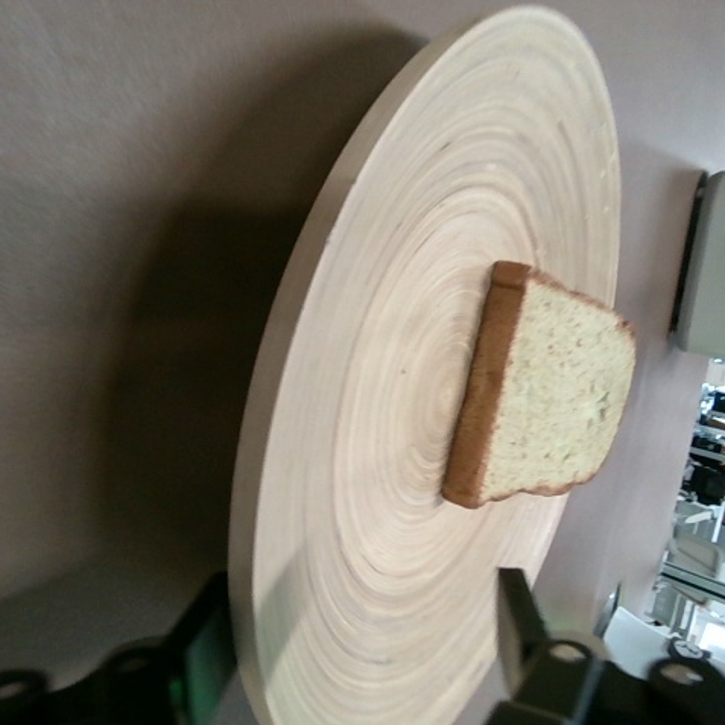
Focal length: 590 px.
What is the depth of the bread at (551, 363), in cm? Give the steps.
True size ≈ 10.6 cm
Opposite edges: (521, 491), (570, 290)
Size in pixels = √((570 - 521)² + (491 - 290)²) = 207 px
Depth = focal length × true size / size in pixels = 590 × 10.6 / 207 = 30.2 cm
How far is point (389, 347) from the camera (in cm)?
20.8
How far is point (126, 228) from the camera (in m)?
0.139
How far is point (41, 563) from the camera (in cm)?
13.9
